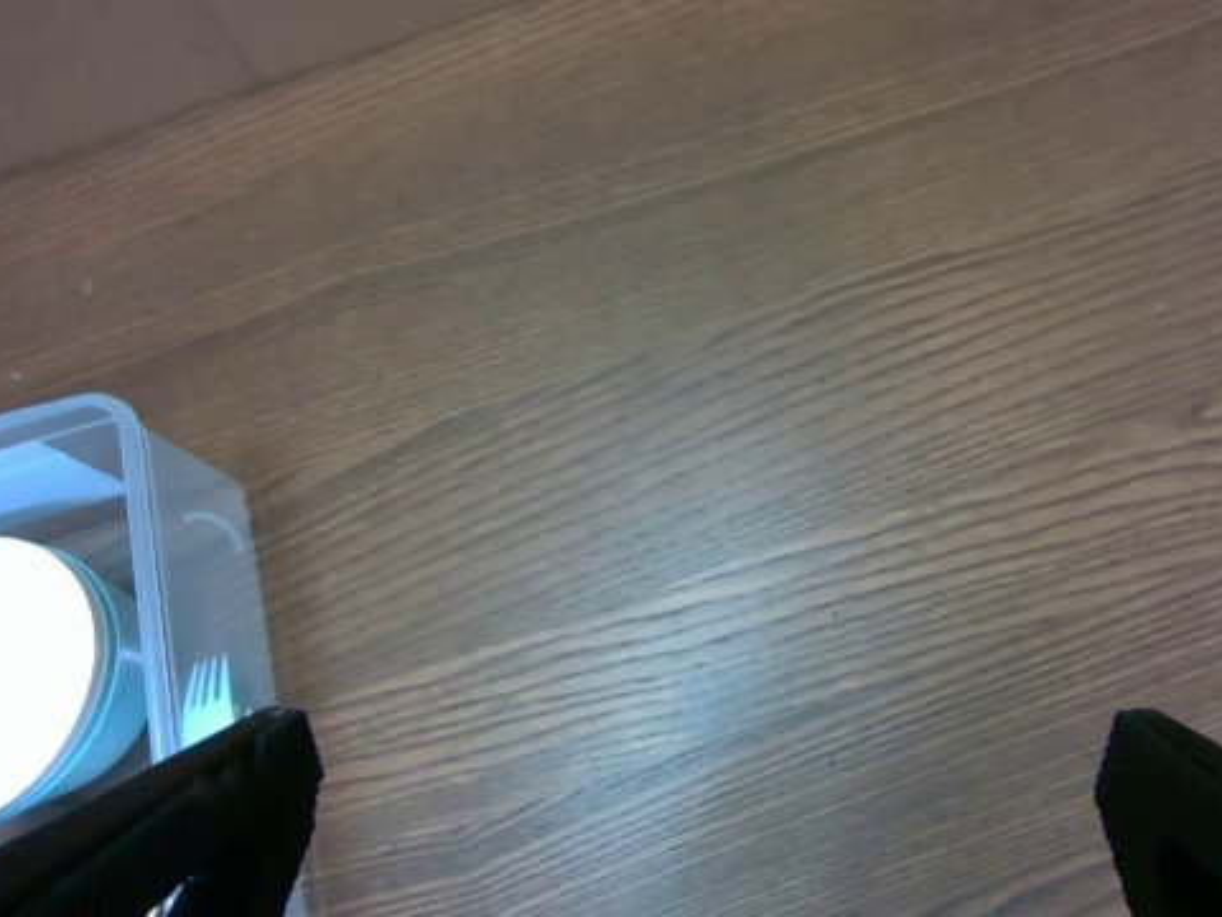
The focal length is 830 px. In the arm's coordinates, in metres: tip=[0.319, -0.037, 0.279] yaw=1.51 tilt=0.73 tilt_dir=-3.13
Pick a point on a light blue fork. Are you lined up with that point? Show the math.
Light blue fork: at (207, 701)
Going straight down, the gripper lands at: (739, 723)
Error right in the image ≈ -0.215 m
Error up in the image ≈ 0.006 m
Image right, in the arm's axes = (cos(yaw), sin(yaw)) = (cos(1.51), sin(1.51)) = (0.061, 0.998)
Image up, in the arm's axes = (-sin(yaw), cos(yaw)) = (-0.998, 0.061)
Move = error right × image right + error up × image up = -0.215 × (0.061, 0.998) + 0.006 × (-0.998, 0.061) = (-0.019, -0.214) m
New position = tip + move = (0.319, -0.037) + (-0.019, -0.214) = (0.300, -0.251) m
Length of the move = √((-0.019)² + (-0.214)²) = 0.215 m
Lined up (within 0.02 m)? 0.215 ≥ 0.02, so no
